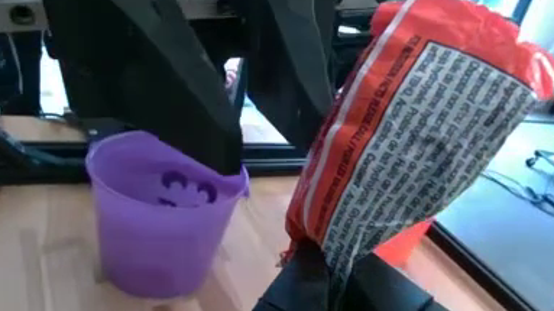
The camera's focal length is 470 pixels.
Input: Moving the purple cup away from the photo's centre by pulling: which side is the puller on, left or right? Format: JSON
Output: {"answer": "left"}
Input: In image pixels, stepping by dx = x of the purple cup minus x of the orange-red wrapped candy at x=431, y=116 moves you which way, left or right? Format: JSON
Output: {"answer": "left"}
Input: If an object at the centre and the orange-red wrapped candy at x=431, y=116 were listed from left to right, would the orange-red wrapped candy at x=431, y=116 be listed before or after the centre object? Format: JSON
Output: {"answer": "after"}
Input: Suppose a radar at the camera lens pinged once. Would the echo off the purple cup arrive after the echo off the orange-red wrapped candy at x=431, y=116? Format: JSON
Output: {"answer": "yes"}
